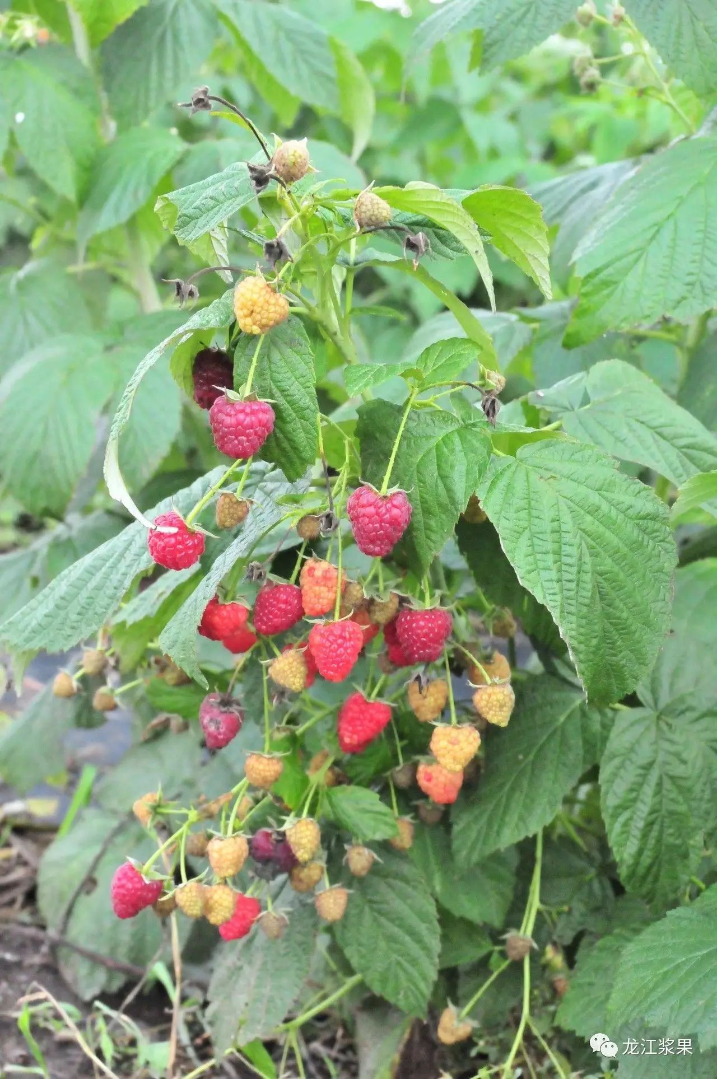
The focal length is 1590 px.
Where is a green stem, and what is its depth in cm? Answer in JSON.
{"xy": [397, 442], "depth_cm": 53.5}
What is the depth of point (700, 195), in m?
0.674
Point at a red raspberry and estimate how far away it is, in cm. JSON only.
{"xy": [378, 519], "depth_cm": 52.3}
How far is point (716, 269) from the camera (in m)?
0.658
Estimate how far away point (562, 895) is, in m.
0.701
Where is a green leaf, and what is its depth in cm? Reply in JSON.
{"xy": [587, 556], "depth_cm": 54.4}
